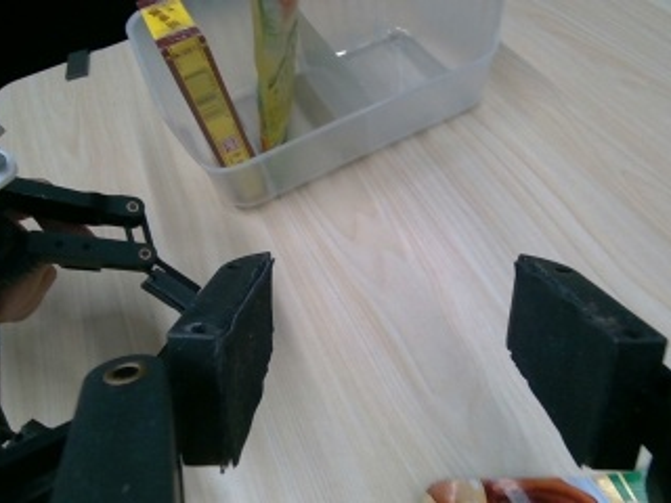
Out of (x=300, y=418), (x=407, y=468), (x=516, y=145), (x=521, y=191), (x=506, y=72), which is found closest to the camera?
(x=407, y=468)

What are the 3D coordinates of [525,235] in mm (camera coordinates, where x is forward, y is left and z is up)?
(286, -121, 10)

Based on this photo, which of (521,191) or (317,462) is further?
(521,191)

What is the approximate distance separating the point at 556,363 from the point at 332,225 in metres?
0.236

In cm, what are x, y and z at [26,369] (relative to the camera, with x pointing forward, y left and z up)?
(28.6, 19.2, -7.4)

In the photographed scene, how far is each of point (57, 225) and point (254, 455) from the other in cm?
14.9

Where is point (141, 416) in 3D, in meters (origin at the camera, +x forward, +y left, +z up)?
(0.058, 0.025, -0.021)

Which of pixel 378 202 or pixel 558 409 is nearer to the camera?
pixel 558 409

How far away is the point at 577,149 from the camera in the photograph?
0.318m

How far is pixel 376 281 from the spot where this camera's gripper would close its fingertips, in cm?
17.3

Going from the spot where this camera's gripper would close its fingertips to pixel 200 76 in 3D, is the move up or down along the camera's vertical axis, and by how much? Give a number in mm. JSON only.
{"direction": "up", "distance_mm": 103}

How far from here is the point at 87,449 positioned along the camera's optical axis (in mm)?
53

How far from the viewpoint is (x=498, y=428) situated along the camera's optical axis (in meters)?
0.227

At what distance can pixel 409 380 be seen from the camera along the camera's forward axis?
0.247 meters

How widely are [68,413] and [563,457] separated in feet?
0.887

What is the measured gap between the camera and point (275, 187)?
0.315 meters

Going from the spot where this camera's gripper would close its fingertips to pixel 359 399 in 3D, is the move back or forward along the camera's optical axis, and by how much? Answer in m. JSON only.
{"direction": "forward", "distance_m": 0.134}

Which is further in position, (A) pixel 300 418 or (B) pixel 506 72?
(B) pixel 506 72

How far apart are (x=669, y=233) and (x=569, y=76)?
15.8cm

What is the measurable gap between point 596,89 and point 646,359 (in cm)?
35.1

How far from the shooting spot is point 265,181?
303 mm

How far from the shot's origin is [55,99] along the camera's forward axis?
0.437 metres

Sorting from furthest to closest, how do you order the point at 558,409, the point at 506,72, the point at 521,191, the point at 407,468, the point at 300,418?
the point at 506,72 → the point at 521,191 → the point at 300,418 → the point at 407,468 → the point at 558,409

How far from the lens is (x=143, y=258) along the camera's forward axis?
8.29 inches

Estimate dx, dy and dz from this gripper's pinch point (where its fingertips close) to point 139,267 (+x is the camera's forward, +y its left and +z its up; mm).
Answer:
(100, 102, 1)

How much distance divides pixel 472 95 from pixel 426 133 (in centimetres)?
4.3

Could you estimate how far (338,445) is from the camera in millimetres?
235
